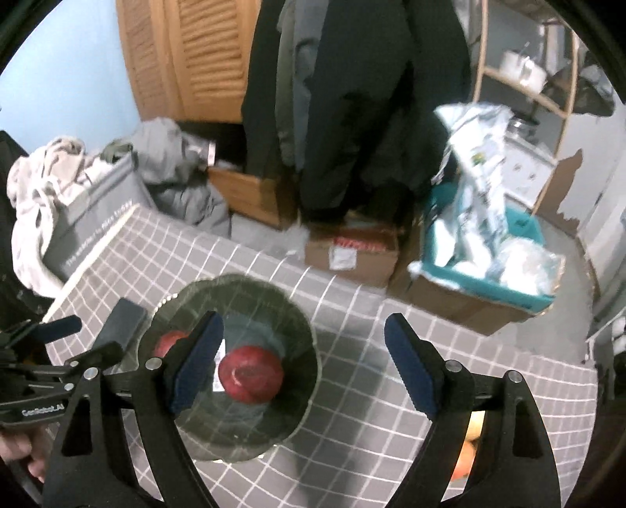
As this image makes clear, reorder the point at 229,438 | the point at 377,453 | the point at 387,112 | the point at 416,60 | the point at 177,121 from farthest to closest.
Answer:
1. the point at 177,121
2. the point at 387,112
3. the point at 416,60
4. the point at 229,438
5. the point at 377,453

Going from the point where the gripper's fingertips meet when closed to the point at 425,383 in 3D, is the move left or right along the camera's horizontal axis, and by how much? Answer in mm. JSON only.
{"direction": "right", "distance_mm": 41}

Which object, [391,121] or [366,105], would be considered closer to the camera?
[366,105]

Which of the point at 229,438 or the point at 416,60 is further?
the point at 416,60

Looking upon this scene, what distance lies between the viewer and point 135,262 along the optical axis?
0.393m

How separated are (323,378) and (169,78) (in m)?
0.955

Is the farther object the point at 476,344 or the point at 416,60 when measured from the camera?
the point at 416,60

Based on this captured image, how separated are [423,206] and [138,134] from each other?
0.893 metres

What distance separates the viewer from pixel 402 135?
0.441 meters

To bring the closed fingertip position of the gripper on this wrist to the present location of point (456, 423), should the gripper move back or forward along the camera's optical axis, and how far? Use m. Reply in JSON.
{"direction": "back", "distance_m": 0.086}

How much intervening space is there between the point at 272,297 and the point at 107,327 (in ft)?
1.018

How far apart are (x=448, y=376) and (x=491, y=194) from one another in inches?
21.29

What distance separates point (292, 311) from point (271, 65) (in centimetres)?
47.5

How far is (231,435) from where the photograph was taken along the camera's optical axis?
225 mm

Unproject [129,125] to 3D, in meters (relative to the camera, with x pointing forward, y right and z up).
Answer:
(0.795, -0.815, 0.599)

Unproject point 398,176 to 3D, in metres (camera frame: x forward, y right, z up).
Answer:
(0.488, 0.212, 0.169)

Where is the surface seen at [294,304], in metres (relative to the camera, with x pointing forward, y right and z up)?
(0.277, -0.010, -0.061)

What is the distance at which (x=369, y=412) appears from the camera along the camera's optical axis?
0.228 metres

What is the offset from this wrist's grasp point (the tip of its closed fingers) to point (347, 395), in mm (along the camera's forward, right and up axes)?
(109, 49, -126)

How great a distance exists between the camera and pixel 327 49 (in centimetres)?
30.5

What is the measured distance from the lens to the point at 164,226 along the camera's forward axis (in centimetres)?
42.5

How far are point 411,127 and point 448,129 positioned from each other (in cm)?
12.2

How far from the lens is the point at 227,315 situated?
12.97 inches

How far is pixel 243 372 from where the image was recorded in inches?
8.89

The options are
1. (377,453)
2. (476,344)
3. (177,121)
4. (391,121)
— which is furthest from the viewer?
(177,121)

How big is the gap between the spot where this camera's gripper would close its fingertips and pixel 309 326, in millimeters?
135

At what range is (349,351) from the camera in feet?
0.904
